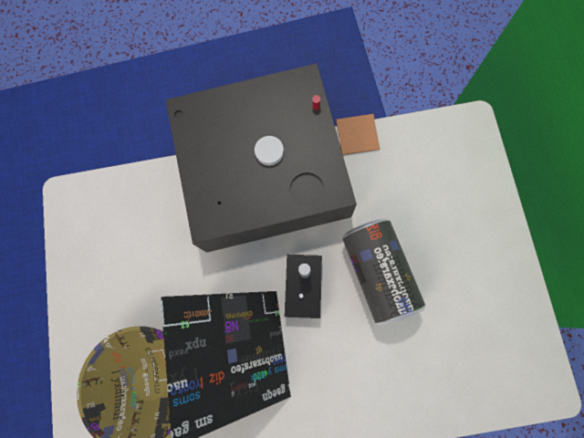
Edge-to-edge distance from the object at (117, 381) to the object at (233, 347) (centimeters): 0.9
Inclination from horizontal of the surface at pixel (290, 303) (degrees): 0
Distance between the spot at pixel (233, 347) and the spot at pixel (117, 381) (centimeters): 18.3
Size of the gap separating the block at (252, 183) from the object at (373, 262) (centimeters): 2.4
